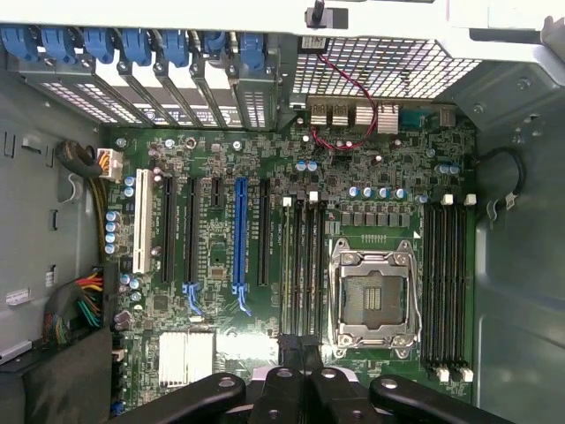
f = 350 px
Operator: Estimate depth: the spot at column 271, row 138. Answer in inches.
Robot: 12.1 inches
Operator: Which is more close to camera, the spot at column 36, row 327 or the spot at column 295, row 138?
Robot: the spot at column 36, row 327
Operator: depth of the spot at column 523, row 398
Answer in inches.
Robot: 9.8 inches
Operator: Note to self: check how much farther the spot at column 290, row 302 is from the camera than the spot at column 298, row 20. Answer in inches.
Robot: 5.8 inches
